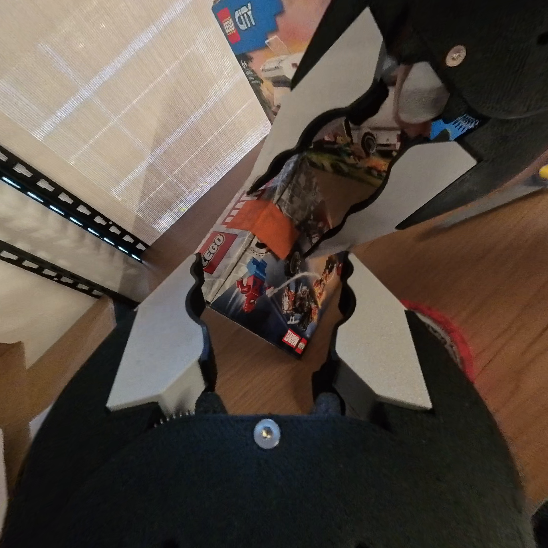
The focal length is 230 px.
[request] Pixel (26, 82) vs pixel (416, 246): how much deeper into the scene is the first?
[reply] 87 mm
[request] Pixel (152, 199) vs pixel (532, 112): how much deeper into the scene is the first?
[reply] 407 mm
[request] Pixel (355, 194) vs pixel (235, 358): how much deeper into the scene is the first?
[reply] 45 mm
[request] I'm wondering how far pixel (355, 194) is from pixel (416, 246).
[reply] 118 mm
[request] Check: pixel (222, 22) nearer than 160 mm to camera?
[reply] nope
